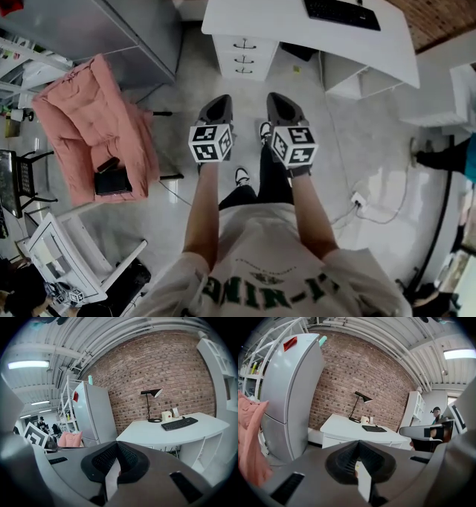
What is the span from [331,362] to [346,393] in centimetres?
61.0

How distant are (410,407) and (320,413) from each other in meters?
2.001

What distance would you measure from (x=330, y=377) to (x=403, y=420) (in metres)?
1.909

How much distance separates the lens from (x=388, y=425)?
4.224 feet

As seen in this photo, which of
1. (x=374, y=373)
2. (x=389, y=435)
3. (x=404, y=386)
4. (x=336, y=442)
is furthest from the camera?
(x=404, y=386)

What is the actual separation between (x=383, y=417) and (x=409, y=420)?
0.709m

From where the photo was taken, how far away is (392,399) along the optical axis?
1.178m

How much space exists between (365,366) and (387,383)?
0.561m

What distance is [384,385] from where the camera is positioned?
1.065 meters

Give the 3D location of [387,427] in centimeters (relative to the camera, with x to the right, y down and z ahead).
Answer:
(75.0, 37.6, 128.9)

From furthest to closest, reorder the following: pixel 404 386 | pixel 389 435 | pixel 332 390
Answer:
pixel 404 386 > pixel 332 390 > pixel 389 435

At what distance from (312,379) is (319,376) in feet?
0.606

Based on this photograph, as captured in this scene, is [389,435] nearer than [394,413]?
Yes

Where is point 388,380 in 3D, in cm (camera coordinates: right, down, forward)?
(67.8, -68.4, 107.1)

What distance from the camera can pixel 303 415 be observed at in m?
0.592

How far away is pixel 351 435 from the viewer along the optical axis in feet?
1.470

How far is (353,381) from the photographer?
0.906 m

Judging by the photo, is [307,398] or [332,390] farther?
[332,390]

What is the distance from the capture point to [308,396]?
23.94 inches

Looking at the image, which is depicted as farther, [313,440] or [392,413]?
[392,413]

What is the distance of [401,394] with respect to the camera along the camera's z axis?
1242mm

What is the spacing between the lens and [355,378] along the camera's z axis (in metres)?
0.901

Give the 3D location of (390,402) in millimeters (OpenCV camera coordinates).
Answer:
(733, -215, 1175)
